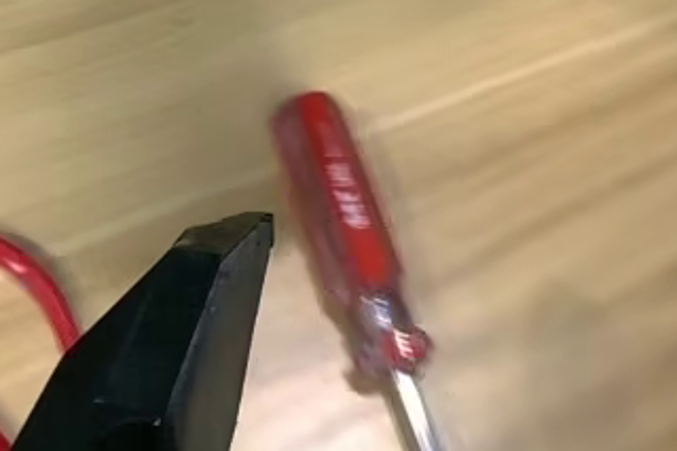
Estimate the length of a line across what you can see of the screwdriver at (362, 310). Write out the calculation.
True size ≈ 2.2 cm
Endpoints: (334, 321), (404, 296)
Apparent size = √((404 - 334)² + (321 - 296)²) = 74 px
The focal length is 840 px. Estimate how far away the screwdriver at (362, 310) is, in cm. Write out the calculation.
Depth = focal length × true size / apparent size = 840 × 2.2 / 74 = 25.0 cm
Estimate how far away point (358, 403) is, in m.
0.227
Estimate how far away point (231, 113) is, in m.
0.258
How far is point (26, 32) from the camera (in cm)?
26.0
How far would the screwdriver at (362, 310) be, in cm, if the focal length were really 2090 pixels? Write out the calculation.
Depth = focal length × true size / apparent size = 2090 × 2.2 / 74 = 62.1 cm
